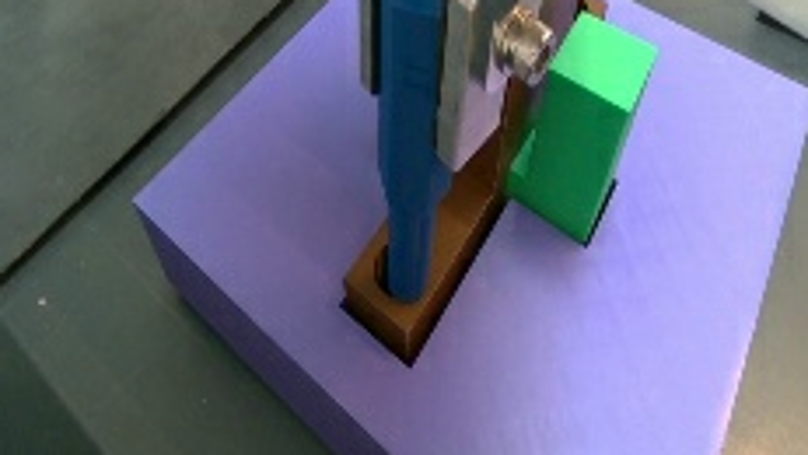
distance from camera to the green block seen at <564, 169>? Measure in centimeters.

20.9 cm

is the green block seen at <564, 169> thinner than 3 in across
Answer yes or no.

yes

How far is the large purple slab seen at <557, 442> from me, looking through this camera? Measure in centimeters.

18.4 cm

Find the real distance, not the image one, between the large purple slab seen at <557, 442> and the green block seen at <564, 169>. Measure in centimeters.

7.5 cm

